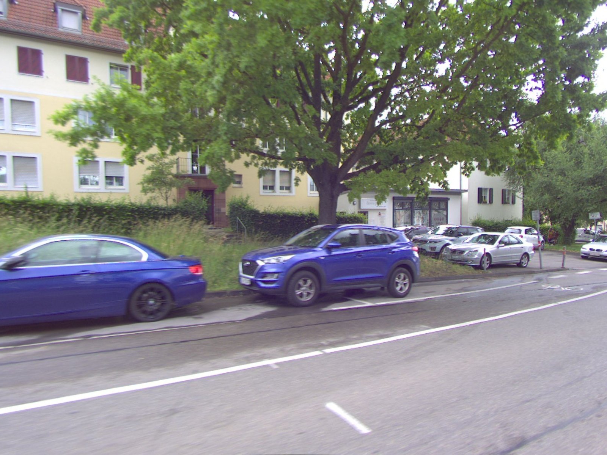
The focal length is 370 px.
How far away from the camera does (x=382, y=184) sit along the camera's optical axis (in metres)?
14.0

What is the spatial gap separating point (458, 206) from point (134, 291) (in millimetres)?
31590

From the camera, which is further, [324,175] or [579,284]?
[324,175]

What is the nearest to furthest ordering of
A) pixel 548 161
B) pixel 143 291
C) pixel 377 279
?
pixel 143 291, pixel 377 279, pixel 548 161

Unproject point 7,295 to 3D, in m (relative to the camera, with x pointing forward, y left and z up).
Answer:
(4.96, 3.99, -0.88)

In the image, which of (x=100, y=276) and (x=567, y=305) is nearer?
(x=100, y=276)

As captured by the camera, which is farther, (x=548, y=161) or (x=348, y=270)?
(x=548, y=161)

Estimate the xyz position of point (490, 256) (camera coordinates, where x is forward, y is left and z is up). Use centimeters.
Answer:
(1506, -746, -110)

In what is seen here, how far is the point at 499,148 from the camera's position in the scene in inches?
581

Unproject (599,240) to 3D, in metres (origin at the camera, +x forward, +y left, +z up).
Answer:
(22.29, -17.42, -0.76)

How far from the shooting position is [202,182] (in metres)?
23.2

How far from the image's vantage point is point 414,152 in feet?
46.6

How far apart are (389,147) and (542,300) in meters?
8.66

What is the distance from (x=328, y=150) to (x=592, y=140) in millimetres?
21675

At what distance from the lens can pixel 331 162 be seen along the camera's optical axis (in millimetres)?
13418

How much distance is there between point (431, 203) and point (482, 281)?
2142 cm

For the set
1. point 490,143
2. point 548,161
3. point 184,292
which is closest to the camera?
point 184,292

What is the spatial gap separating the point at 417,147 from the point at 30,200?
50.6 ft

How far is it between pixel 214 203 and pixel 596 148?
25008 mm

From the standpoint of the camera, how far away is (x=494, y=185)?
3488 cm

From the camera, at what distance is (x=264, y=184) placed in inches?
1047

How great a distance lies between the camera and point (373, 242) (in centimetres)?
849

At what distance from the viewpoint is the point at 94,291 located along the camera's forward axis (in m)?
5.46
